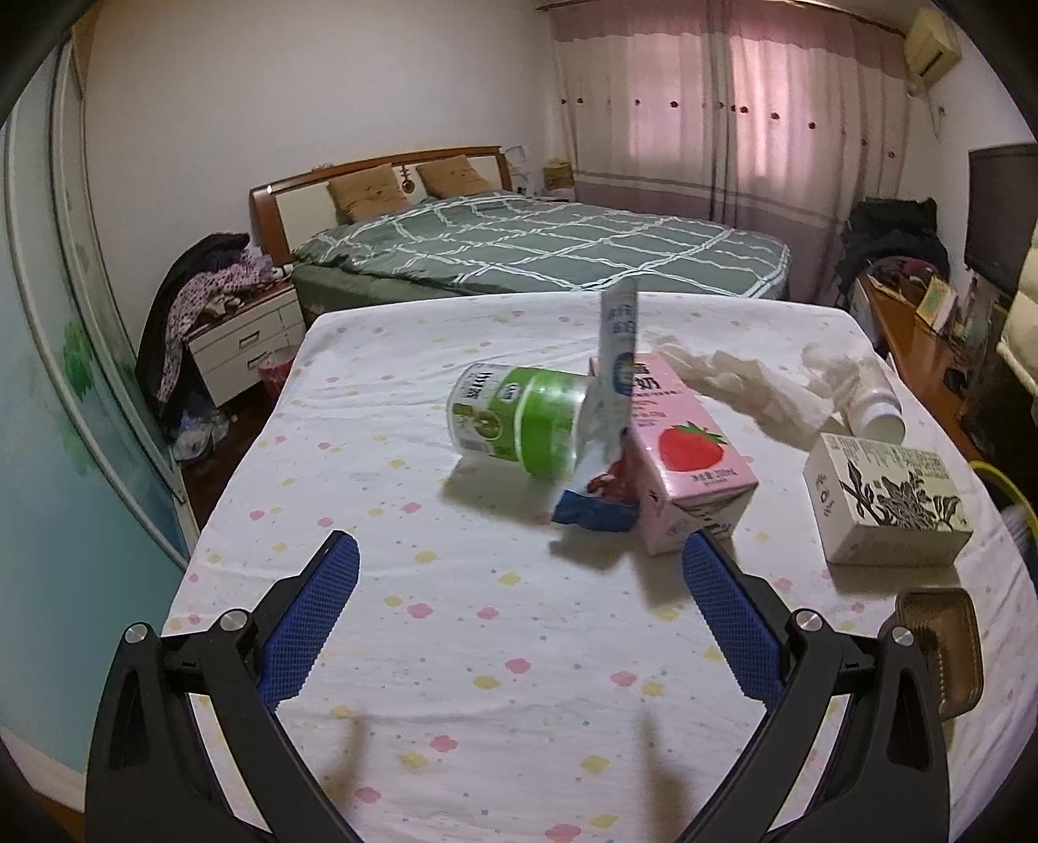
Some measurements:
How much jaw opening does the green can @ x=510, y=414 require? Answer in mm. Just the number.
50
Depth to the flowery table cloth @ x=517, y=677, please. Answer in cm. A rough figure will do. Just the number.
13
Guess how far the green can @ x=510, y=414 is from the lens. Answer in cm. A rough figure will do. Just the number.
20
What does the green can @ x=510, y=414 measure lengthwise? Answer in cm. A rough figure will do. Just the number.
7
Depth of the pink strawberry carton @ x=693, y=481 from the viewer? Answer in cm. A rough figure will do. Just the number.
16
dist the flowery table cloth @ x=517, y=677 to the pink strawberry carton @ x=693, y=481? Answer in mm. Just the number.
108
